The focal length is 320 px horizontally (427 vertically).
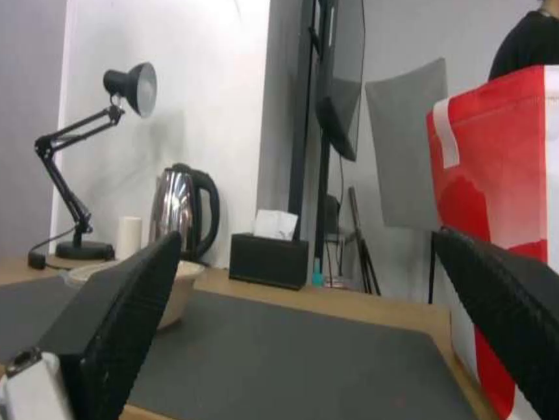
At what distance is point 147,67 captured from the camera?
876 millimetres

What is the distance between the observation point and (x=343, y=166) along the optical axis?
3.033m

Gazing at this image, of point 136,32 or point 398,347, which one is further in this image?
point 136,32

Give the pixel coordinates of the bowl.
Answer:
(176, 295)

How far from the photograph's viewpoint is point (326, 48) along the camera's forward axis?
2.772ft

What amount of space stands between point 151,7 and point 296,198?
707 millimetres

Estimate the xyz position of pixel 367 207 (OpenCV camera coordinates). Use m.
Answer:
(0.829, -0.016, 2.984)

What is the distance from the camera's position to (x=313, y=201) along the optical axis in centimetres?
148.9

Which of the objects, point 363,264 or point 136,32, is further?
point 363,264

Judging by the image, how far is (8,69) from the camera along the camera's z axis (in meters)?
1.029

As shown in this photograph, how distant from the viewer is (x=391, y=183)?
6.014ft

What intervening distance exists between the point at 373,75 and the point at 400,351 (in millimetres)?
2833

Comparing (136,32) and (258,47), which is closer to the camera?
(258,47)

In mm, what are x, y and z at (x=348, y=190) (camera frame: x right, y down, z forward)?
(610, -130, 2775)

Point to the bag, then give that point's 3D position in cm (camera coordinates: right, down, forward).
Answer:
(508, 165), at (22.1, -3.2, 30.1)

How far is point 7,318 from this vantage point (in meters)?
0.449

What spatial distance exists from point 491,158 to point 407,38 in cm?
299.1

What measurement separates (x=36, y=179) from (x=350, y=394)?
1252 mm

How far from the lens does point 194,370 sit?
0.365m
